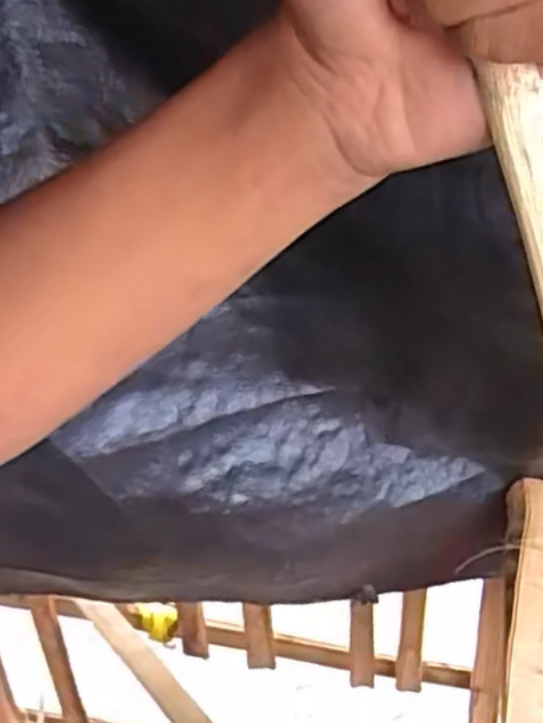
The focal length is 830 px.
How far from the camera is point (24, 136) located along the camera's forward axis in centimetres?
48.9

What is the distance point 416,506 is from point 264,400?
0.552 ft

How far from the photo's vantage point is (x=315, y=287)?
1.799 feet

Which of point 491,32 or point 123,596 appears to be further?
point 123,596

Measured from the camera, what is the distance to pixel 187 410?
58.5 centimetres

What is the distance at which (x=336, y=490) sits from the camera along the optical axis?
0.651 meters

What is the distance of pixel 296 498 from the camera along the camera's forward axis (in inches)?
25.14

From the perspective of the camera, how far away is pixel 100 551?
0.636 meters

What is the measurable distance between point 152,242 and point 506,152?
4.36 inches

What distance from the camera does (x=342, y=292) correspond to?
54.0cm

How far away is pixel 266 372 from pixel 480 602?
0.489m

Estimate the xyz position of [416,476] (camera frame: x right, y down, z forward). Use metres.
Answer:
(0.122, 0.096, 0.673)

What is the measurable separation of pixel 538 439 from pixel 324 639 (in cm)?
46.5

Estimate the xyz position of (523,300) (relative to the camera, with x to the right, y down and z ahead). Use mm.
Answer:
(146, -35, 465)

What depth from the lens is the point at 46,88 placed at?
1.594 ft

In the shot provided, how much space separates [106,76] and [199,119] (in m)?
0.268

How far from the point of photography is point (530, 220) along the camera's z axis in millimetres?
230

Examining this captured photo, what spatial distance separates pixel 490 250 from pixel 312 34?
0.243 meters

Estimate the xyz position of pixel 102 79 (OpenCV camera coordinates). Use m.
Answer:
(-0.093, -0.159, 0.492)
